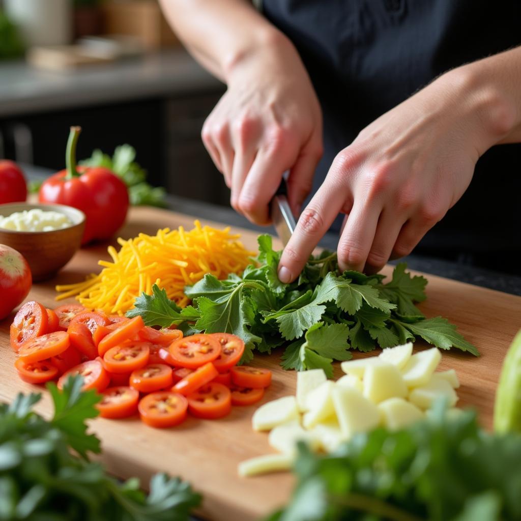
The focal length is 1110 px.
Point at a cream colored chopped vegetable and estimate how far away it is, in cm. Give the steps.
Pixel: (433, 393)
Edges: (409, 397), (454, 389)
Size in the image = √((454 − 409)² + (397 − 389)²) = 46 px
True size ≈ 2.9 cm
Distance from the camera = focal length × true size ÷ size in the image = 1110 × 2.9 ÷ 46 = 70.0 cm
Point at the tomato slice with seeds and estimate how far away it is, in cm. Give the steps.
Pixel: (195, 350)
Edges: (171, 354), (220, 346)
Size in the image = √((220 − 171)² + (354 − 346)²) = 50 px
True size ≈ 3.3 cm
Distance from the camera = focal length × true size ÷ size in the image = 1110 × 3.3 ÷ 50 = 73.3 cm
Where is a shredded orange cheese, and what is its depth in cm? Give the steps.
Pixel: (158, 267)
Edges: (57, 297), (240, 242)
Size in the image = √((240 − 57)² + (297 − 242)²) = 191 px
True size ≈ 14.9 cm
Distance from the camera = focal length × true size ÷ size in the image = 1110 × 14.9 ÷ 191 = 86.6 cm
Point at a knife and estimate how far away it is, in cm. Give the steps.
Pixel: (282, 213)
Edges: (282, 177), (285, 244)
Size in the image = √((285 − 282)² + (244 − 177)²) = 67 px
True size ≈ 5.4 cm
Distance from the camera = focal length × true size ÷ size in the image = 1110 × 5.4 ÷ 67 = 89.5 cm
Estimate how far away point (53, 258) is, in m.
0.891
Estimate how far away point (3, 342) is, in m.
0.800
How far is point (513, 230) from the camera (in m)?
0.994
